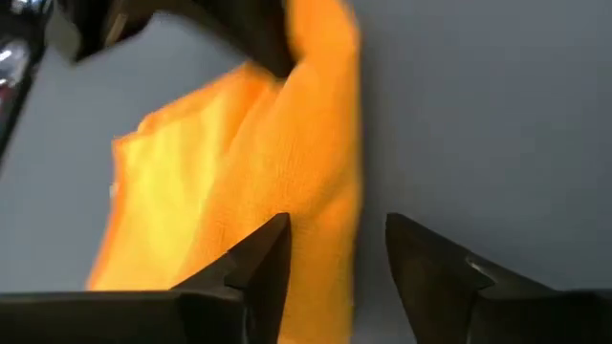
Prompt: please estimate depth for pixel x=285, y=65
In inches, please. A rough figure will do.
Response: About 6 inches from the camera.

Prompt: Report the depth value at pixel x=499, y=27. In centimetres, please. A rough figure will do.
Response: Close to 12 centimetres.

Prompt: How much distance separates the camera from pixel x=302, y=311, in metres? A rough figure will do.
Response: Somewhere near 0.13 metres.

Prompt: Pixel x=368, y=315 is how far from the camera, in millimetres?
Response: Somewhere near 133 millimetres.

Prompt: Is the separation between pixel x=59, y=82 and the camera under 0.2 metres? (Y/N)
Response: N

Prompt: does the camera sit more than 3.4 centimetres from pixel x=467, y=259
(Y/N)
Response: Y

